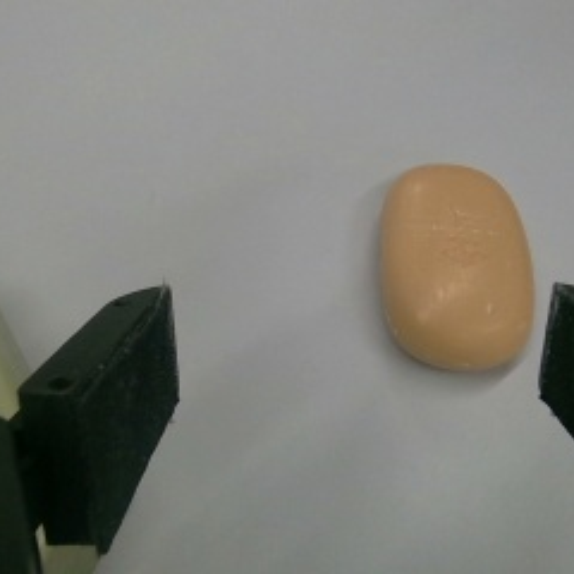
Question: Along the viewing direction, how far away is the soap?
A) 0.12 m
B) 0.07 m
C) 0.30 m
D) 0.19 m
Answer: D

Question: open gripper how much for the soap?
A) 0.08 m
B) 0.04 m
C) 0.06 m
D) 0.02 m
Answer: C

